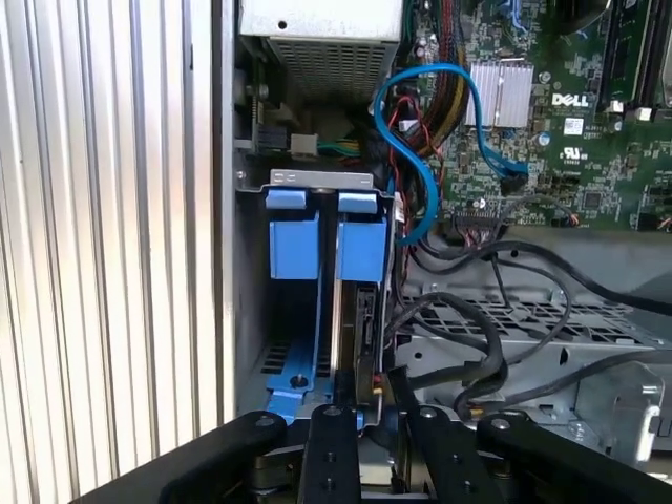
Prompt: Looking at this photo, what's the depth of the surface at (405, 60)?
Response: Its depth is about 28.7 cm.

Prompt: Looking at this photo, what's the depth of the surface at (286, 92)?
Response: Its depth is about 20.6 cm.

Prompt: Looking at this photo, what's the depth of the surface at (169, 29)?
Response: Its depth is about 31.4 cm.

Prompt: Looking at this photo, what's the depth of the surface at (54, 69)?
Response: Its depth is about 31.7 cm.

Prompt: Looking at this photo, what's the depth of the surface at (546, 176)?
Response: Its depth is about 30.9 cm.

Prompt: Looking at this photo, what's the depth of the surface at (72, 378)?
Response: Its depth is about 36.5 cm.

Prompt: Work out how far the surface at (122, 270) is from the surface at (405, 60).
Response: Straight line: 27.8 cm.

